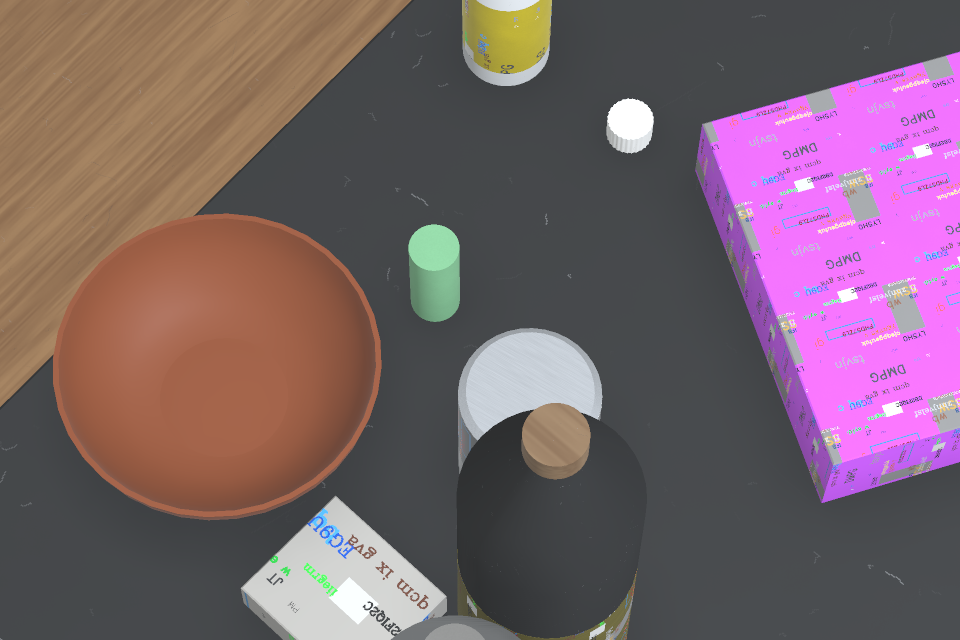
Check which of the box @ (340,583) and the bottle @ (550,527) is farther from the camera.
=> The box.
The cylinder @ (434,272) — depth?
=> 1.64 metres.
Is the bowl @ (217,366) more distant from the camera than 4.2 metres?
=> No.
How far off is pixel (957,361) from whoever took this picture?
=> 1.63 metres.
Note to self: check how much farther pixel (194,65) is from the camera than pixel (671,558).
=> 1.06 metres.
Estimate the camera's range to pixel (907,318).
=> 1.64 metres.
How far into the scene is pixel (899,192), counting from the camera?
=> 1.67 metres.
